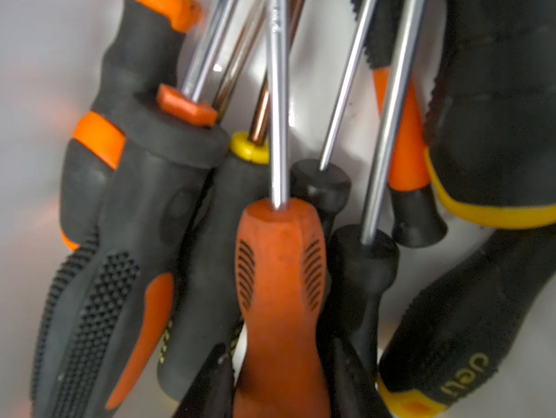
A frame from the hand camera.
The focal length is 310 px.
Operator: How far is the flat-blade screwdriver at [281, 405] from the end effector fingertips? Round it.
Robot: 1 inch
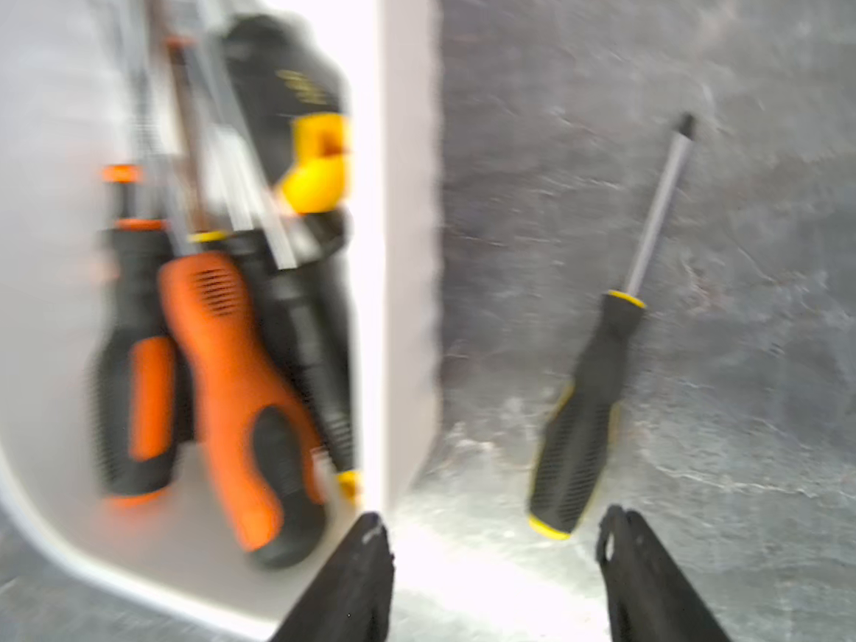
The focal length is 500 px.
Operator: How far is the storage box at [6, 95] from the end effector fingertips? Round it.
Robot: 9 inches
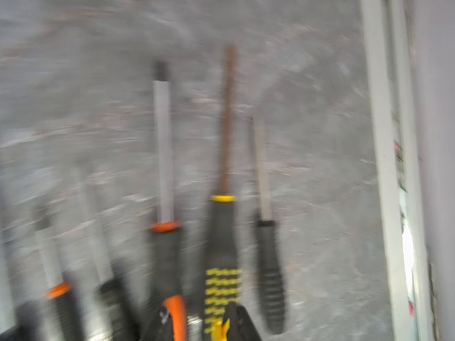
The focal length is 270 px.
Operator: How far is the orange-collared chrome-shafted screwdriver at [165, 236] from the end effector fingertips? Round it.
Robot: 3 inches
